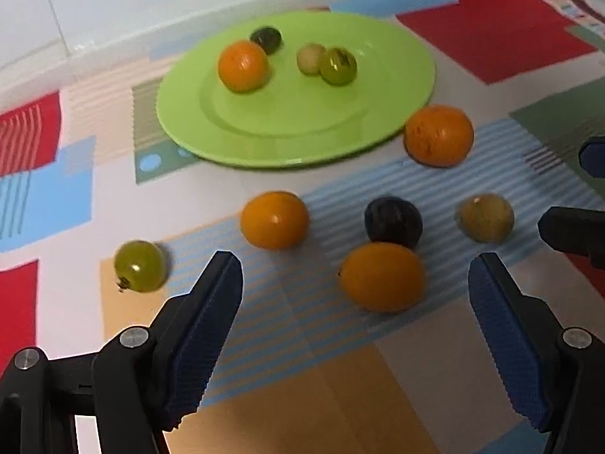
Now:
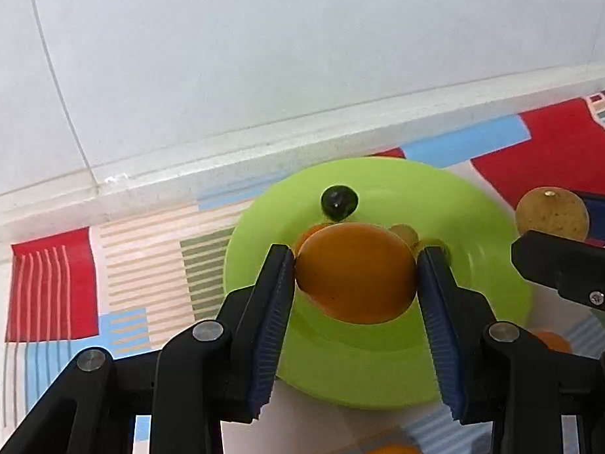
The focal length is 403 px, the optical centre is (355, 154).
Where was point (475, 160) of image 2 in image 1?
[400, 16]
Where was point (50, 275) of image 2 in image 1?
[24, 132]
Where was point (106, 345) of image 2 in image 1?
[60, 167]
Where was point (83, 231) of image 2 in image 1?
[55, 93]
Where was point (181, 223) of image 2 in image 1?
[134, 73]
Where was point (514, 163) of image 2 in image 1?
[443, 22]
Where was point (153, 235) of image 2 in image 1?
[112, 87]
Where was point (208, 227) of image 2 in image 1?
[155, 73]
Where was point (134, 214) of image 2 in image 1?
[99, 74]
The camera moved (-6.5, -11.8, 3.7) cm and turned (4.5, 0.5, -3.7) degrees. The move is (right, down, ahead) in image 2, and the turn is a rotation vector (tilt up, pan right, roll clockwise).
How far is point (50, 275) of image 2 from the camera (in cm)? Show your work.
Same point in image 1: (24, 132)
Lens distortion: too large to triangulate
Depth by eye ≈ 24.7 cm
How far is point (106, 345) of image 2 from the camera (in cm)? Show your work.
Same point in image 1: (60, 167)
Lens distortion: too large to triangulate
Depth by eye ≈ 22.0 cm
